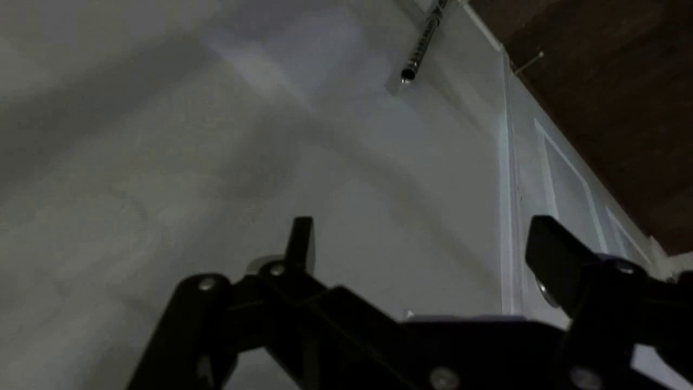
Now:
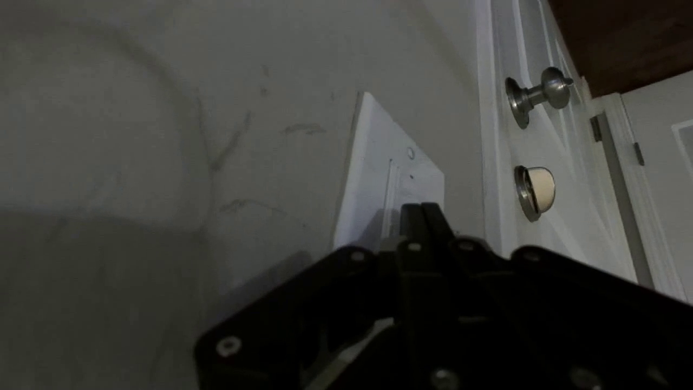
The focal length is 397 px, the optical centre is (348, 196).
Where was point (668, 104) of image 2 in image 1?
out of view
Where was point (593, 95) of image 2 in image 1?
[668, 253]
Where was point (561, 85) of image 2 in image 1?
hidden
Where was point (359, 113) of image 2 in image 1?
hidden
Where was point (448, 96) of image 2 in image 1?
[471, 299]
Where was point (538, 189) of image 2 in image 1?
hidden
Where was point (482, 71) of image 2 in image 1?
[504, 271]
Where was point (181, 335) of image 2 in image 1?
out of view
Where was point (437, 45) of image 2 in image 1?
[463, 263]
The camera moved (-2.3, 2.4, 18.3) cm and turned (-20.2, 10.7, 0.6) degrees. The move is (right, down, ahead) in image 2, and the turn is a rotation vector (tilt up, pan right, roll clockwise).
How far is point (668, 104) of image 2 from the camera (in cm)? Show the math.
In image 1: out of view, so can't triangulate
Estimated depth: about 148.6 cm
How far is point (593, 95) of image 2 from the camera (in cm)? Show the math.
In image 1: (668, 253)
Lens distortion: small
Corrected for the turn = (668, 253) rotated by (20.2, -10.7, -0.6) degrees = (563, 110)
Parallax in x = 563 - 593 = -30 px
Pixels from centre = 563 - 348 = 215 px
Depth = (focal length * move right - pixels from centre * move ahead) / parallax = (397 * (-2.3) - 215 * 18.3) / (-30) = (-913.1 - 3934.5) / (-30) = -4847.6 / (-30) = 161.6 cm
